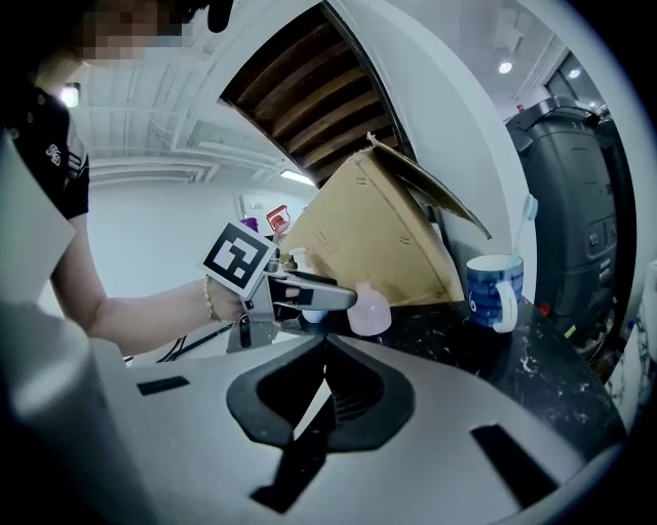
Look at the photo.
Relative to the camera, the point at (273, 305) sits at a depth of 178 millimeters.
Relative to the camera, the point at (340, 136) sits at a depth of 1555 millimeters.
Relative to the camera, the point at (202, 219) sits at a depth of 1944 millimeters.
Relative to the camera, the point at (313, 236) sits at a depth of 343 millimeters.
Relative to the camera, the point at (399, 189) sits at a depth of 249 millimeters.
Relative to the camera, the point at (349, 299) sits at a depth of 191 millimeters.
